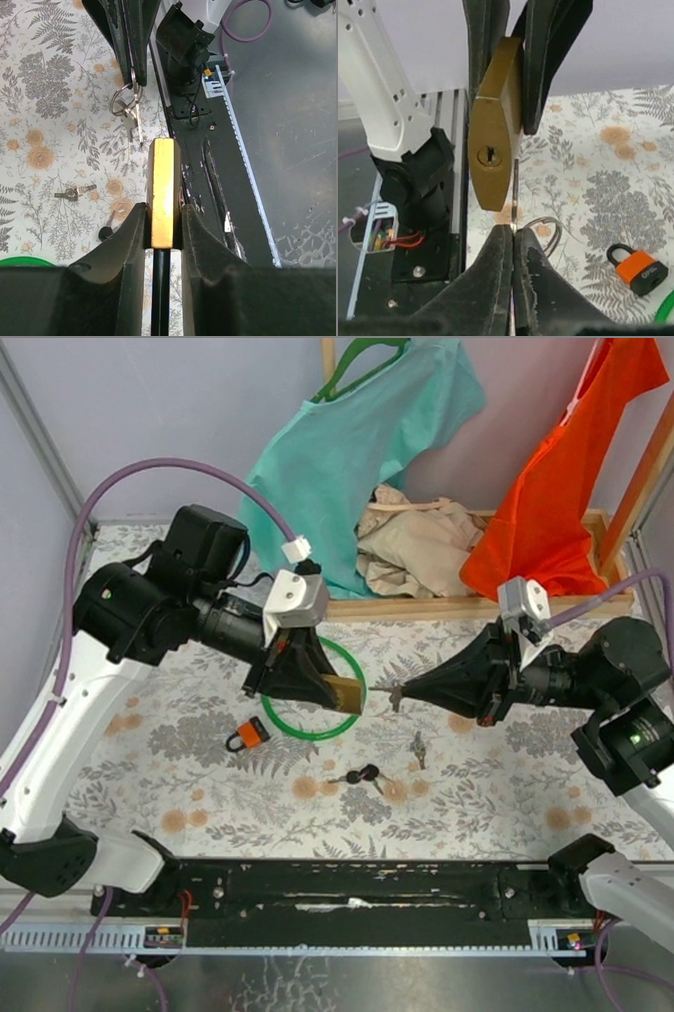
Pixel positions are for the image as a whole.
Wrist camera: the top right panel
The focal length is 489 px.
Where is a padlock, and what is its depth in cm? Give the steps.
Position in the image: (494, 143)
Endpoints: (487, 209), (503, 39)
Size in the image = √((503 − 487)² + (209 − 39)²) = 171 px
Physical size ≈ 6.9 cm
Depth = focal length × physical size ÷ size in the image = 489 × 6.9 ÷ 171 = 19.7 cm
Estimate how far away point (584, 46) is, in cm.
84.0
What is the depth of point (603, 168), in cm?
70.3
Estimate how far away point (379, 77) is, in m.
0.481
